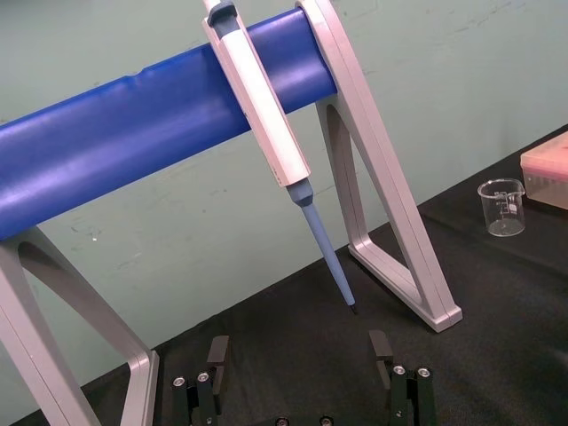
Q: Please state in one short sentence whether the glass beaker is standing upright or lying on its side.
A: The beaker is standing upright.
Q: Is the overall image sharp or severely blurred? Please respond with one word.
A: Sharp
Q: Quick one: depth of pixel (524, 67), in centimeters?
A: About 77.6 cm from the camera.
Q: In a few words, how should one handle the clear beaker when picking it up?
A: Grip the sides gently and keep it level.
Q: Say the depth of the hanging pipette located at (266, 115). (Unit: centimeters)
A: About 22.3 cm from the camera.
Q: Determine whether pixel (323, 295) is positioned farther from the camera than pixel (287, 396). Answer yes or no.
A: Yes.
